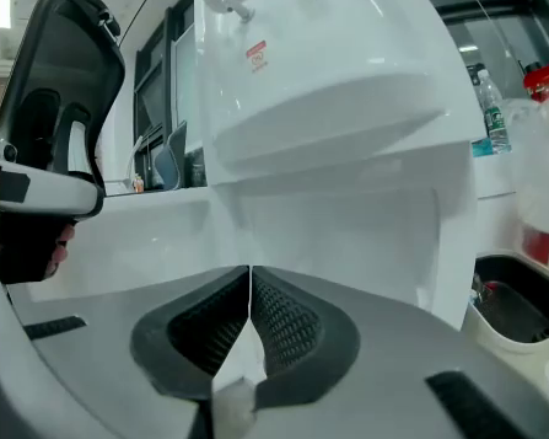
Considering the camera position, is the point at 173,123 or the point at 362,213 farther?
the point at 173,123

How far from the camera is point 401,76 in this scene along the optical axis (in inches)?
3.35

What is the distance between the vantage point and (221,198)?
256 millimetres

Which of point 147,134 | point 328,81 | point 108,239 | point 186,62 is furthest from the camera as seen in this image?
point 147,134

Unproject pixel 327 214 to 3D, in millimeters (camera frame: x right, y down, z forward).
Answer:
(61, -5, 212)

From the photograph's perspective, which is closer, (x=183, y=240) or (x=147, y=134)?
(x=183, y=240)

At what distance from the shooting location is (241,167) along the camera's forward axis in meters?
0.196

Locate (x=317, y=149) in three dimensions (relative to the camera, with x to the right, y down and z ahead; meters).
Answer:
(0.037, -0.057, 0.146)

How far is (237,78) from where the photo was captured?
0.205 metres

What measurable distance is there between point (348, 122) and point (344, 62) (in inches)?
3.39

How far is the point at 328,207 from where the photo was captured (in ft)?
0.682

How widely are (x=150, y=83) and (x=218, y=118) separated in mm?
2455

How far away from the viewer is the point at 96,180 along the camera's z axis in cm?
43.5

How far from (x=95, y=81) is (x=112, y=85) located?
0.338ft

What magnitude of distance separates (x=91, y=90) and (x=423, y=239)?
928 mm

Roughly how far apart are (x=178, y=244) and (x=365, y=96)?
0.260 m

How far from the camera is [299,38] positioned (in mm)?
150

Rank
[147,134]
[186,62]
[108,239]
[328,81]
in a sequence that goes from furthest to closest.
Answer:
[147,134] → [186,62] → [108,239] → [328,81]

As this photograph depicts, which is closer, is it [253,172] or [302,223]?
[253,172]

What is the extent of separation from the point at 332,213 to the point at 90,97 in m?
0.828

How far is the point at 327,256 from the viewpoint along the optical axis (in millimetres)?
232

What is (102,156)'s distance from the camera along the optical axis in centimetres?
173.8

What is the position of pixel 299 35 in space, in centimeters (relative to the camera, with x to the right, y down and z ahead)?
(3.5, -20.8, 14.8)
